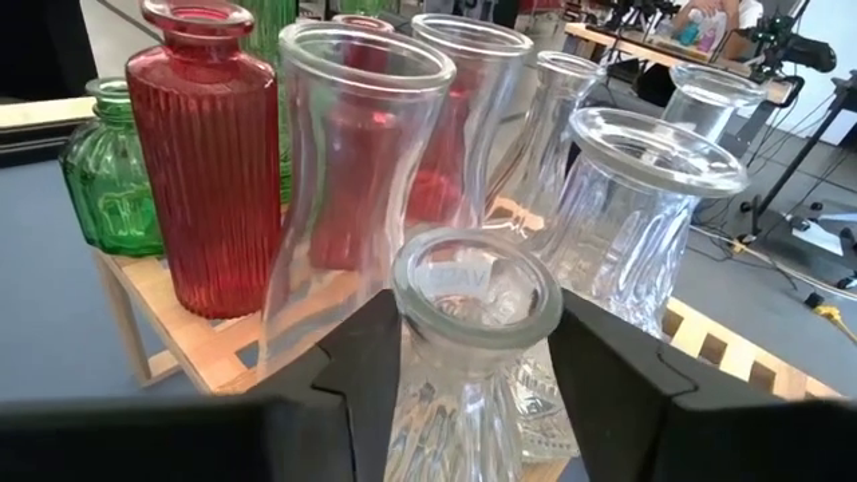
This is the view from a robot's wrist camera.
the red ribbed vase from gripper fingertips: 12 cm
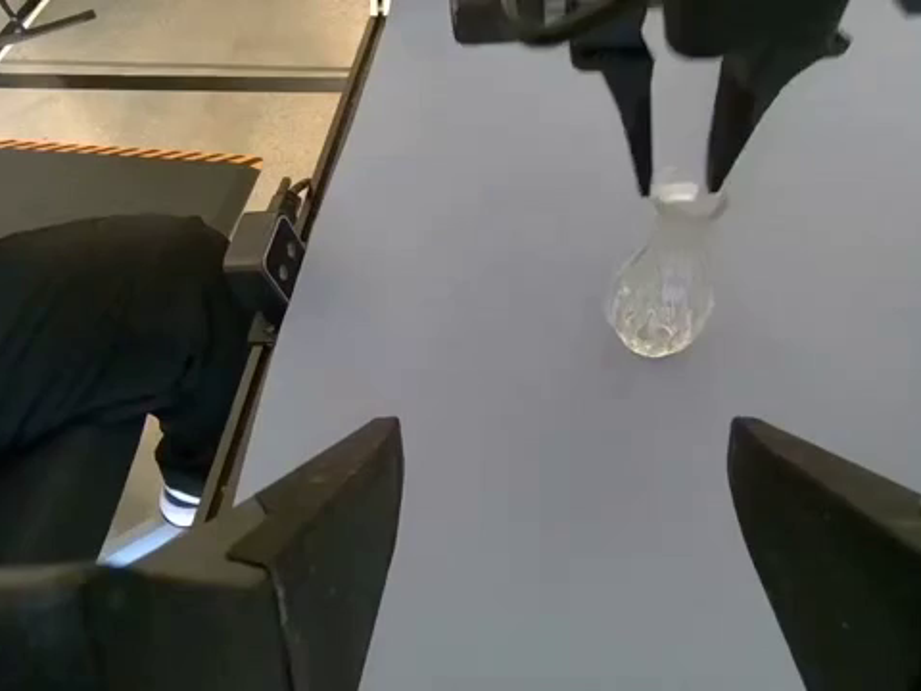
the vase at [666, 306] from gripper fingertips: 26 cm
